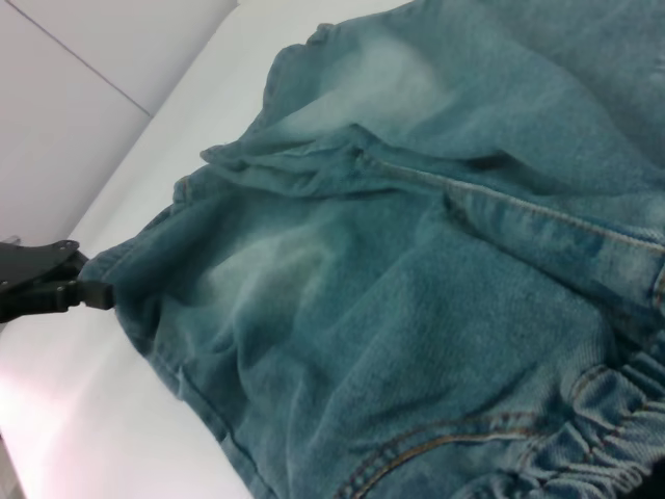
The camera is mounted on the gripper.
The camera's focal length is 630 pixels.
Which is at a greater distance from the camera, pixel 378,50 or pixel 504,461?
Probably pixel 378,50.

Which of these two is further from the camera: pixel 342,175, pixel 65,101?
Pixel 65,101, by depth.

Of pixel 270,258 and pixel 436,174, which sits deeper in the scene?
Pixel 270,258 is further away.

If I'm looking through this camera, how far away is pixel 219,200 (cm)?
That's 51.0 centimeters.

